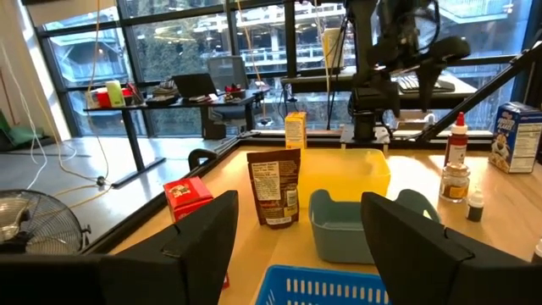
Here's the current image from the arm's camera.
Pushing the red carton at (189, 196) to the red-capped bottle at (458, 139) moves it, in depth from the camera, farther
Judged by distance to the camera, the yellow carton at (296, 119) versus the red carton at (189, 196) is farther.
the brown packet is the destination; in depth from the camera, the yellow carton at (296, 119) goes closer
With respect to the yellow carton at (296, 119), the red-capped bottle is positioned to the right in the frame.
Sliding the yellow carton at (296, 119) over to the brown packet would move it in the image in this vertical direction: down.
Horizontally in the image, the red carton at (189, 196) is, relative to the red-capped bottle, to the left.
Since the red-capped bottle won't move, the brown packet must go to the right in the image to meet it.
